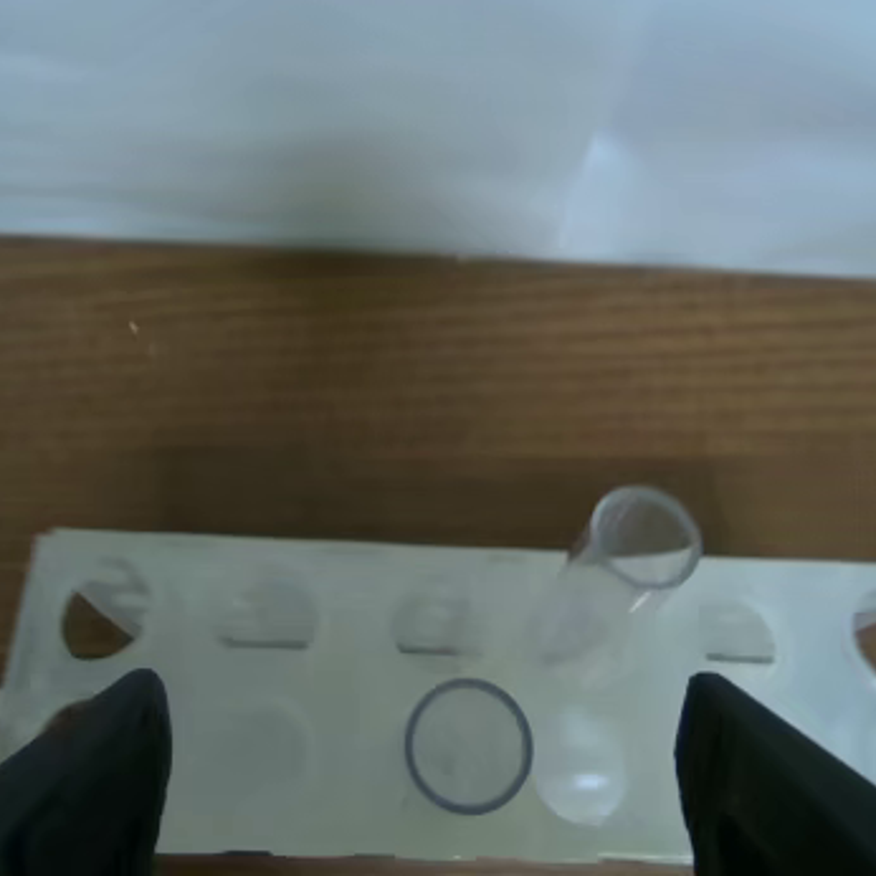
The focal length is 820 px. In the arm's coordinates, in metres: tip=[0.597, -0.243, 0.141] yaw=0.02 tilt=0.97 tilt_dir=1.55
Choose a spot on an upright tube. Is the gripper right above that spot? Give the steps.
Upright tube: pixel (467, 748)
Spot straight below the gripper: (398, 773)
Offset right in the image ≈ 0.012 m
Offset up in the image ≈ 0.005 m
Image right, in the arm's axes = (cos(yaw), sin(yaw)) = (cos(0.02), sin(0.02)) = (1.000, 0.020)
Image up, in the arm's axes = (-sin(yaw), cos(yaw)) = (-0.020, 1.000)
Move = offset right × image right + offset up × image up = 0.012 × (1.000, 0.020) + 0.005 × (-0.020, 1.000) = (0.012, 0.005) m
Target = tip + move = (0.597, -0.243) + (0.012, 0.005) = (0.609, -0.238) m
Length of the move = √(0.012² + 0.005²) = 0.013 m
Lined up (within 0.02 m)? 0.013 < 0.02, so yes
